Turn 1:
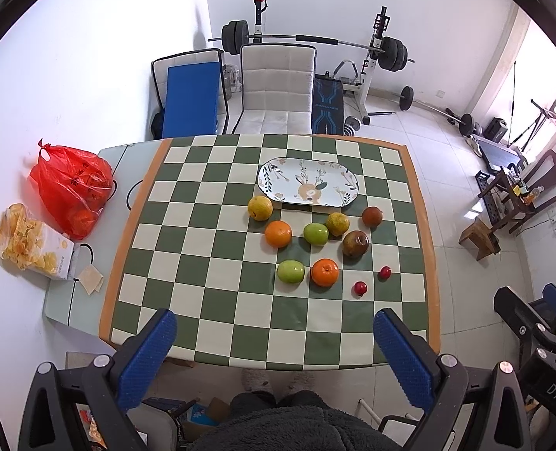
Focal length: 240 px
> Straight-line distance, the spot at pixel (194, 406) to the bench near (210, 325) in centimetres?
82.2cm
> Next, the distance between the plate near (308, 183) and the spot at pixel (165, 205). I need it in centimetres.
41.3cm
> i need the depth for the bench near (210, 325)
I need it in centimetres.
48.4cm
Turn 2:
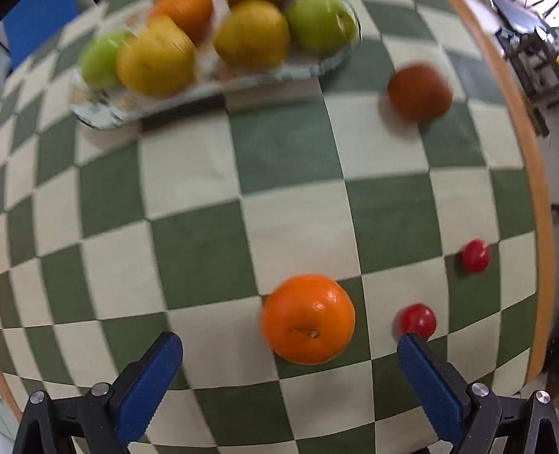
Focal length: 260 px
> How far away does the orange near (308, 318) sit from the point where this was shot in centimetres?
14.4cm
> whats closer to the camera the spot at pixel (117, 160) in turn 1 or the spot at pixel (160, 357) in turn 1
The spot at pixel (160, 357) in turn 1
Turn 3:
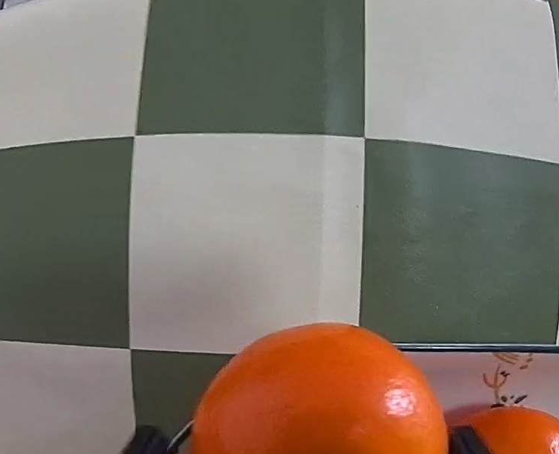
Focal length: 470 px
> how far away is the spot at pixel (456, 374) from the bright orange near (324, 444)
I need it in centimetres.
6.9cm
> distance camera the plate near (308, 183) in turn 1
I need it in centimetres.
66.0cm
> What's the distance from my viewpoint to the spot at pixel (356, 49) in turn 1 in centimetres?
173.1cm
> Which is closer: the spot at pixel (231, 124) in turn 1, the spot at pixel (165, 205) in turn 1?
The spot at pixel (165, 205) in turn 1
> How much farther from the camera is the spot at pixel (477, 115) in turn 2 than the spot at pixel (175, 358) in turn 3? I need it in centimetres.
4.1cm
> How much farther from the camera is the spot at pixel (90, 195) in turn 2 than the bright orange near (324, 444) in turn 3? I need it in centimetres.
11.0cm
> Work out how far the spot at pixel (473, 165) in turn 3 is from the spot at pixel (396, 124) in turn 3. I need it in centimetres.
3.2cm
